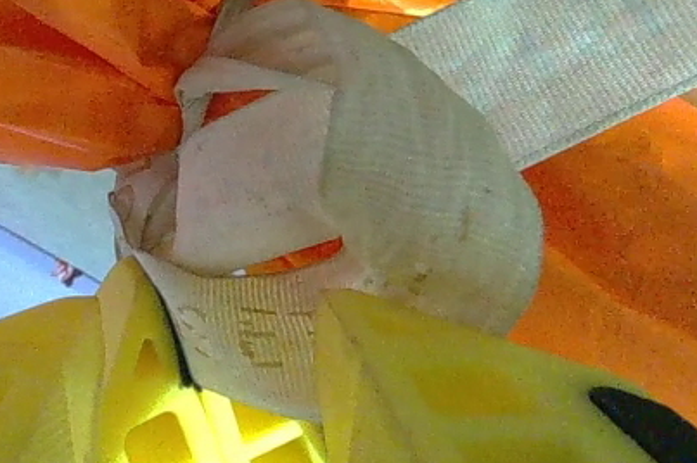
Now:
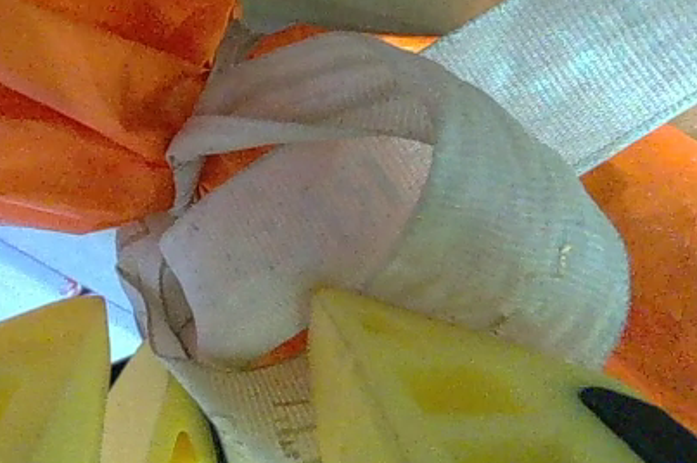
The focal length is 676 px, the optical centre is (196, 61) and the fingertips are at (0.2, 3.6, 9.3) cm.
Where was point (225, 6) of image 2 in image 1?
out of view
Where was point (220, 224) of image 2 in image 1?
[222, 150]
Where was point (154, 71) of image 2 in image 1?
[168, 13]
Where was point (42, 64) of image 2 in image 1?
[69, 0]
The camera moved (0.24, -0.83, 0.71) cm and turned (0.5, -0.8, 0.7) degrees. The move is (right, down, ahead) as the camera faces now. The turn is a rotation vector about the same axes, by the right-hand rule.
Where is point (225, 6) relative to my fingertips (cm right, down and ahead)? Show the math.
Match in image 1: out of view, so can't triangulate
Estimated depth ≈ 10.9 cm
Right of the camera = (x - centre x) × depth / focal length = (225 - 196) × 10.9 / 676 = 0.5 cm
Down from the camera = (y - centre y) × depth / focal length = (6 - 61) × 10.9 / 676 = -0.9 cm
From the fingertips = (right, down, depth) - fingertips = (0.5, -0.9, 10.9) - (0.2, 3.6, 9.3) = (0.3, -4.5, 1.6) cm
Is that point where the fingertips would close? no
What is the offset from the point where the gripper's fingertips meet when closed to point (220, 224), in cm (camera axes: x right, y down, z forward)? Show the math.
Match in image 1: (222, 150)
Lens distortion: small
Without the rotation = (222, 150) rotated by (-0.5, 0.8, -0.7) degrees = (233, 156)
Shift in y = 156 - 224 = -68 px
Pixels from centre = 156 - 61 = 95 px
Depth = (focal length × move down - pixels from centre × move ahead) / shift = (676 × (-0.83) - 95 × 0.71) / (-68) = (-561.08 - 67.45) / (-68) = -628.53 / (-68) = 9.2 cm
Right of the camera = (x - centre x) × depth / focal length = (220 - 196) × 9.2 / 676 = 0.3 cm
Down from the camera = (y - centre y) × depth / focal length = (224 - 61) × 9.2 / 676 = 2.2 cm
From the fingertips = (right, down, depth) - fingertips = (0.3, 2.2, 9.2) - (0.2, 3.6, 9.3) = (0.1, -1.4, -0.1) cm
Is that point where the fingertips would close? maybe
